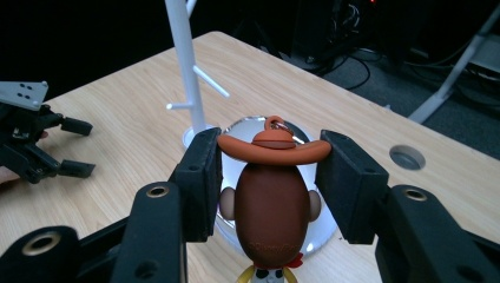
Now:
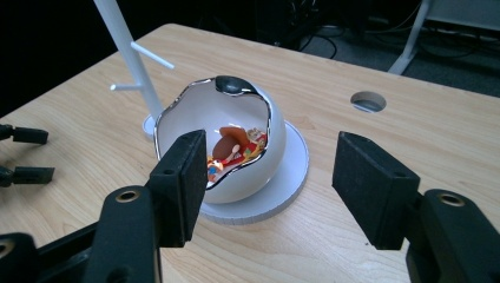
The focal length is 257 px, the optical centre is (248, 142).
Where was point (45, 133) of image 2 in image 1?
[90, 126]
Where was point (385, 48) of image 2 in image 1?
[419, 83]
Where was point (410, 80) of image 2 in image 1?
[454, 143]
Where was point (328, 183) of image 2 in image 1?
hidden
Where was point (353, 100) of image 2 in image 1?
[391, 153]
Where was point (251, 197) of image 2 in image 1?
hidden
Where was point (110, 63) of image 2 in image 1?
[155, 62]
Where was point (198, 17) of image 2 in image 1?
[240, 19]
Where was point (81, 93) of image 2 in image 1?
[126, 89]
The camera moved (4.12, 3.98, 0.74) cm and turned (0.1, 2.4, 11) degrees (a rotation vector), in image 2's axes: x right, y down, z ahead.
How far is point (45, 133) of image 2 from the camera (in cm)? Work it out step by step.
Same point in image 1: (90, 126)
Lens distortion: small
Without the rotation = (90, 126) rotated by (-0.1, -2.4, -11) degrees = (75, 158)
Parallax in x = 75 - 45 = 30 px
Pixels from centre = 75 - 248 = -173 px
Depth = (focal length × move right - pixels from centre × move ahead) / parallax = (257 × 4.12 - (-173) × 0.74) / 30 = (1058.84 - (-128.02)) / 30 = 1186.86 / 30 = 39.6 cm
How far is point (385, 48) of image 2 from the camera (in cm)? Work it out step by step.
Same point in image 1: (419, 83)
Lens distortion: small
Without the rotation = (419, 83) rotated by (-0.1, -2.4, -11) degrees = (390, 55)
Parallax in y = 55 - 48 = 7 px, too small to triangulate
Estimated depth ≈ 159.7 cm
